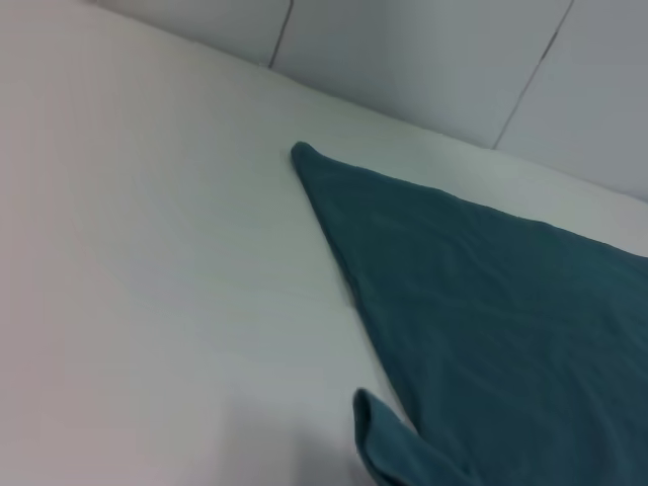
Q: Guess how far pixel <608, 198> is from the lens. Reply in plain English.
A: From the viewpoint of this photo, pixel <608, 198> is 104.2 cm away.
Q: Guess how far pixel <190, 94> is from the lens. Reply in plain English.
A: From the viewpoint of this photo, pixel <190, 94> is 65.9 cm away.
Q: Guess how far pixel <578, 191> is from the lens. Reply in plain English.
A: From the viewpoint of this photo, pixel <578, 191> is 100.1 cm away.
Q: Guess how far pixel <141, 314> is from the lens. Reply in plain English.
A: From the viewpoint of this photo, pixel <141, 314> is 31.2 cm away.
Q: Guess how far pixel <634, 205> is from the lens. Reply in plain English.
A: From the viewpoint of this photo, pixel <634, 205> is 108.3 cm away.
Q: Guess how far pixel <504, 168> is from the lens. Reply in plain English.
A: From the viewpoint of this photo, pixel <504, 168> is 94.2 cm away.
